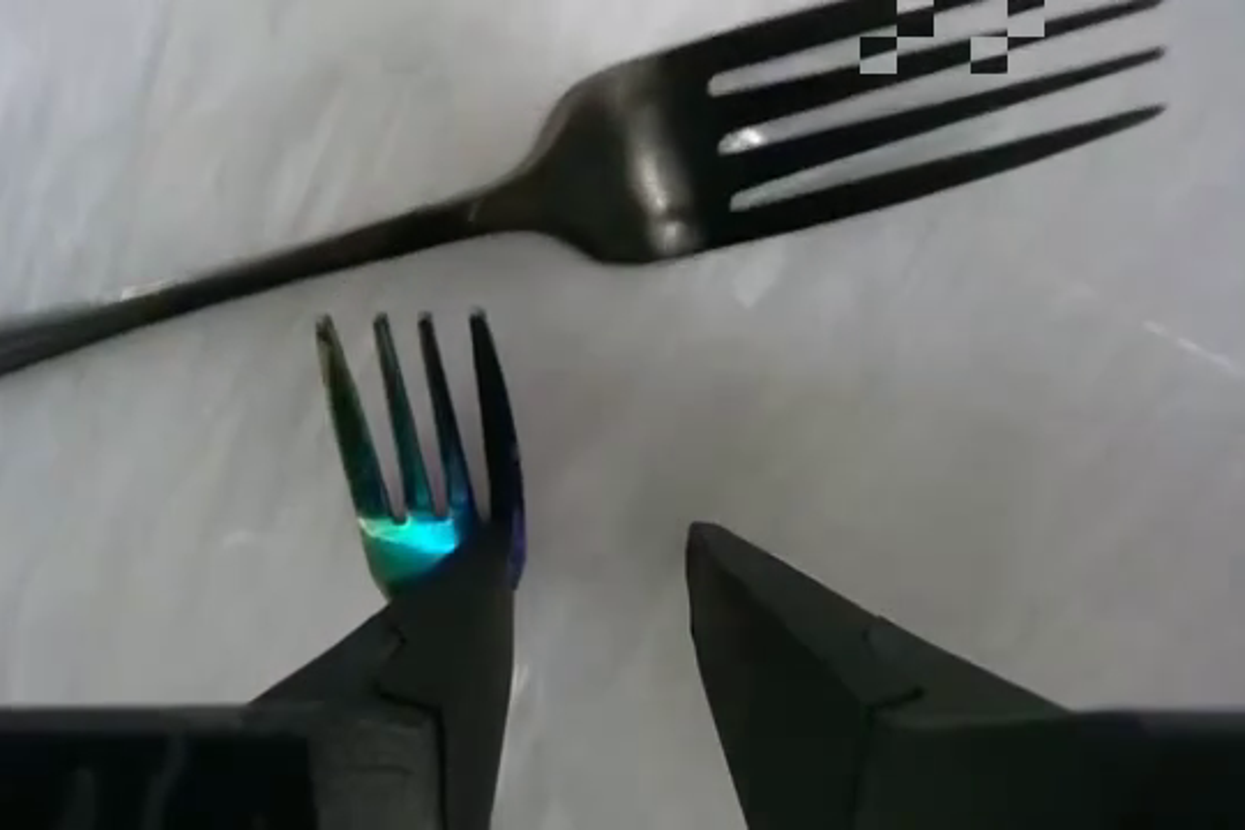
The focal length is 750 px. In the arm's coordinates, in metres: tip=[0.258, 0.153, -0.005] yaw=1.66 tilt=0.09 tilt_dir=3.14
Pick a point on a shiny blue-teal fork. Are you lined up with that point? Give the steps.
Shiny blue-teal fork: pixel (418, 531)
Spot straight below the gripper: (603, 551)
Error right in the image: about -0.027 m
Error up in the image: about 0.004 m
Image right, in the arm's axes = (cos(yaw), sin(yaw)) = (cos(1.66), sin(1.66)) = (-0.089, 0.996)
Image up, in the arm's axes = (-sin(yaw), cos(yaw)) = (-0.996, -0.089)
Move = error right * image right + error up * image up = -0.027 * (-0.089, 0.996) + 0.004 * (-0.996, -0.089) = (-0.002, -0.027) m
Target = tip + move = (0.258, 0.153) + (-0.002, -0.027) = (0.256, 0.126) m
Length of the move = sqrt((-0.002)^2 + (-0.027)^2) = 0.027 m
Lined up (within 0.02 m)? 0.027 >= 0.02, so no
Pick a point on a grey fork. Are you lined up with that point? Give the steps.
Grey fork: pixel (628, 183)
Spot straight below the gripper: (603, 551)
Error right in the image: about 0.002 m
Error up in the image: about 0.051 m
Image right, in the arm's axes = (cos(yaw), sin(yaw)) = (cos(1.66), sin(1.66)) = (-0.089, 0.996)
Image up, in the arm's axes = (-sin(yaw), cos(yaw)) = (-0.996, -0.089)
Move = error right * image right + error up * image up = 0.002 * (-0.089, 0.996) + 0.051 * (-0.996, -0.089) = (-0.051, -0.003) m
Target = tip + move = (0.258, 0.153) + (-0.051, -0.003) = (0.207, 0.150) m
Length of the move = sqrt((-0.051)^2 + (-0.003)^2) = 0.051 m
Lined up (within 0.02 m)? 0.051 >= 0.02, so no
